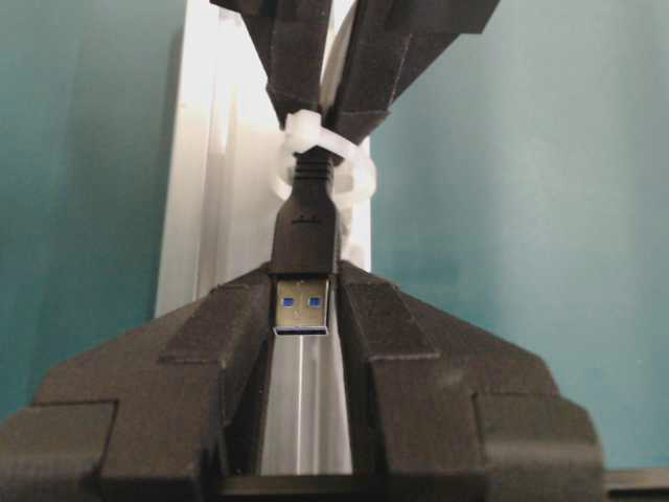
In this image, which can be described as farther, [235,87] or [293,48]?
[235,87]

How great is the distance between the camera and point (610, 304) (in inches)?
8.31

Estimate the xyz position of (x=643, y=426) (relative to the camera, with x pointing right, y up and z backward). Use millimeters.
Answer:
(97, -54, -199)

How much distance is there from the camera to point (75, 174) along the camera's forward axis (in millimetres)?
222

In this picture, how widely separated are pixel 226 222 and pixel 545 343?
10.5 centimetres

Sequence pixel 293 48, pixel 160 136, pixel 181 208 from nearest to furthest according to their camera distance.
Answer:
pixel 293 48 < pixel 181 208 < pixel 160 136

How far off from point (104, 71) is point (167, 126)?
0.106 ft

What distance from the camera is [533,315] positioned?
209mm

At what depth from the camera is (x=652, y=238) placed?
0.22m

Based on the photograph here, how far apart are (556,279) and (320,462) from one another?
95 millimetres

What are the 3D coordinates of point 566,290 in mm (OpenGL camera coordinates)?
(78, -14, -212)

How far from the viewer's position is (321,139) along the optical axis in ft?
0.54

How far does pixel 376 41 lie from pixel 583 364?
131 millimetres

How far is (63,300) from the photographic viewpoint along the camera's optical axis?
0.21 m

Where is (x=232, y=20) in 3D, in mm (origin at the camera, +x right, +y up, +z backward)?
(-30, 75, -222)

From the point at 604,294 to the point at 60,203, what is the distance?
0.18 m

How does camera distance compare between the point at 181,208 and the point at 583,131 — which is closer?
the point at 181,208

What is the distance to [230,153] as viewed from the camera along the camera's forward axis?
209 mm

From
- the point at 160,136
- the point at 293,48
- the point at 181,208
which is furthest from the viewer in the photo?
the point at 160,136

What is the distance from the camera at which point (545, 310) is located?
0.21 meters

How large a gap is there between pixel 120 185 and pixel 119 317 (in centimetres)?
4.5

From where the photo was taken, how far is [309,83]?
0.14m

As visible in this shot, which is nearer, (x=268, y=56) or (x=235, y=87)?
(x=268, y=56)
